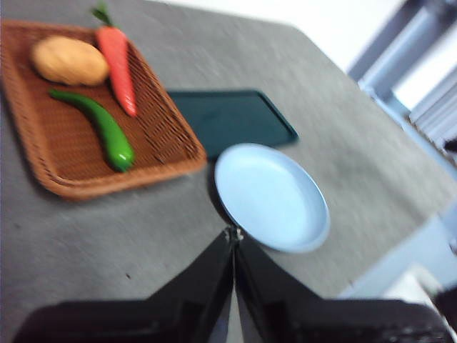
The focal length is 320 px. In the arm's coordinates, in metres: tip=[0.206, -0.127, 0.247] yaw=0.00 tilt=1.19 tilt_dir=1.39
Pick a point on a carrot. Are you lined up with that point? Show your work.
Carrot: at (118, 66)
Going straight down, the gripper lands: below the image
Offset right in the image ~ -0.108 m
Offset up in the image ~ 0.372 m
Image right, in the arm's axes = (cos(yaw), sin(yaw)) = (cos(0.00), sin(0.00)) = (1.000, 0.000)
Image up, in the arm's axes = (-sin(yaw), cos(yaw)) = (0.000, 1.000)
Move = offset right * image right + offset up * image up = -0.108 * (1.000, 0.000) + 0.372 * (0.000, 1.000) = (-0.108, 0.372) m
Target = tip + move = (0.206, -0.127) + (-0.108, 0.372) = (0.098, 0.245) m
Length of the move = sqrt((-0.108)**2 + 0.372**2) = 0.387 m
Lined up (within 0.02 m)? 0.387 >= 0.02, so no
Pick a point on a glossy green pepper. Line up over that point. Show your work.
Glossy green pepper: at (101, 128)
Going straight down, the gripper lands: below the image
Offset right in the image ~ -0.098 m
Offset up in the image ~ 0.259 m
Image right, in the arm's axes = (cos(yaw), sin(yaw)) = (cos(0.00), sin(0.00)) = (1.000, 0.000)
Image up, in the arm's axes = (-sin(yaw), cos(yaw)) = (0.000, 1.000)
Move = offset right * image right + offset up * image up = -0.098 * (1.000, 0.000) + 0.259 * (0.000, 1.000) = (-0.098, 0.259) m
Target = tip + move = (0.206, -0.127) + (-0.098, 0.259) = (0.108, 0.132) m
Length of the move = sqrt((-0.098)**2 + 0.259**2) = 0.277 m
Lined up to begin with (within 0.02 m)? 0.277 >= 0.02, so no
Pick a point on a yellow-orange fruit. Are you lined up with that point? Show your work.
Yellow-orange fruit: at (68, 60)
Going straight down, the gripper lands: below the image
Offset right in the image ~ -0.163 m
Offset up in the image ~ 0.334 m
Image right, in the arm's axes = (cos(yaw), sin(yaw)) = (cos(0.00), sin(0.00)) = (1.000, 0.000)
Image up, in the arm's axes = (-sin(yaw), cos(yaw)) = (0.000, 1.000)
Move = offset right * image right + offset up * image up = -0.163 * (1.000, 0.000) + 0.334 * (0.000, 1.000) = (-0.163, 0.334) m
Target = tip + move = (0.206, -0.127) + (-0.163, 0.334) = (0.043, 0.207) m
Length of the move = sqrt((-0.163)**2 + 0.334**2) = 0.372 m
Lined up (within 0.02 m)? 0.372 >= 0.02, so no
